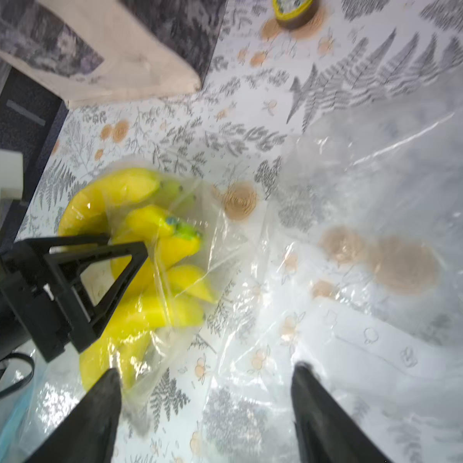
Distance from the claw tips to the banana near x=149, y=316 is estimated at 14.6cm.
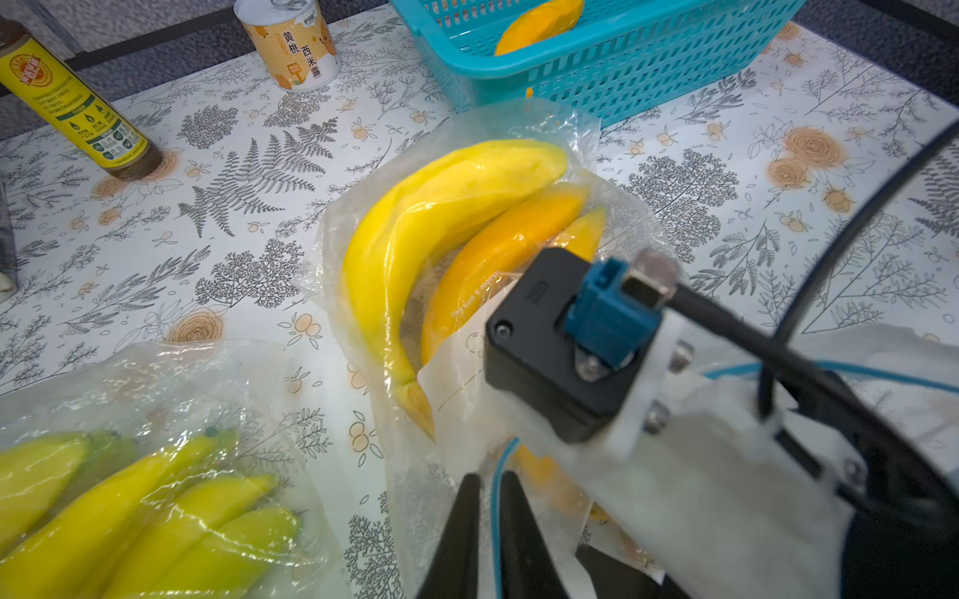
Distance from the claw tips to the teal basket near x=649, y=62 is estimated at 28.7cm.
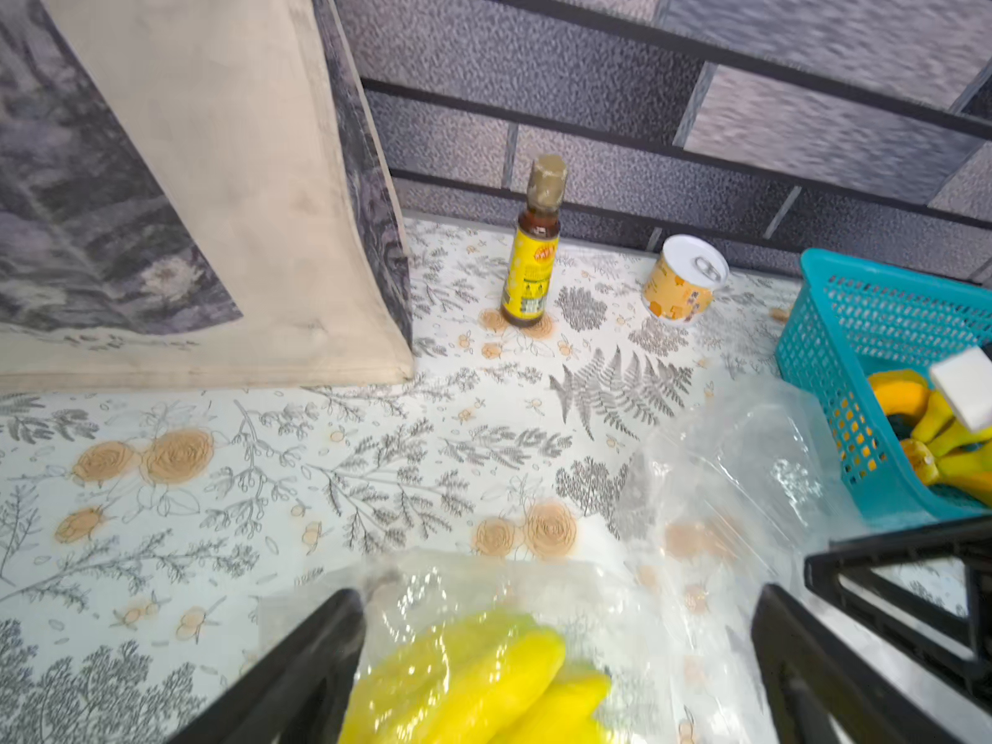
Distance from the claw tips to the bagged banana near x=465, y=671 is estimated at 14.6cm.
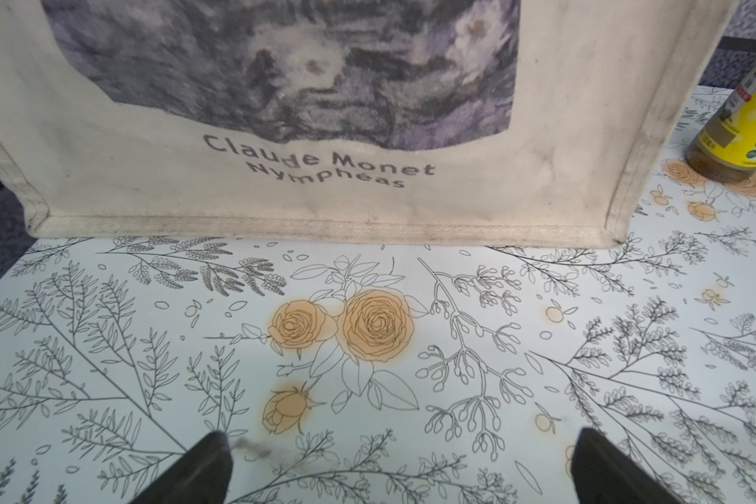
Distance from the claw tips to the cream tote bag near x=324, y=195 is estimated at 12.7cm.
